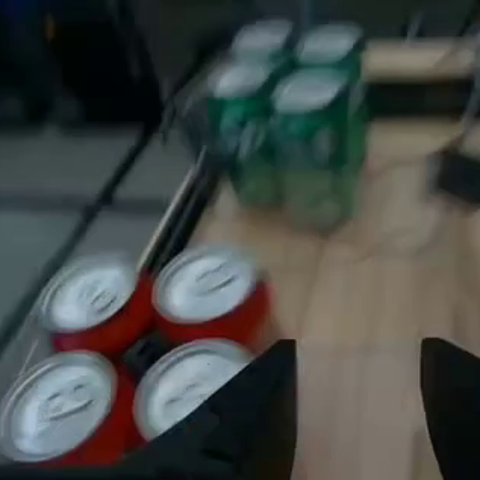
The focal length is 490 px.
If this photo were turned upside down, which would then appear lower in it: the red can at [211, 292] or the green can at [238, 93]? the green can
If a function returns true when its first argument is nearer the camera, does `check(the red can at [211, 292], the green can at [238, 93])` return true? yes
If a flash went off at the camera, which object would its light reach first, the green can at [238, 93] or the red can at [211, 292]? the red can
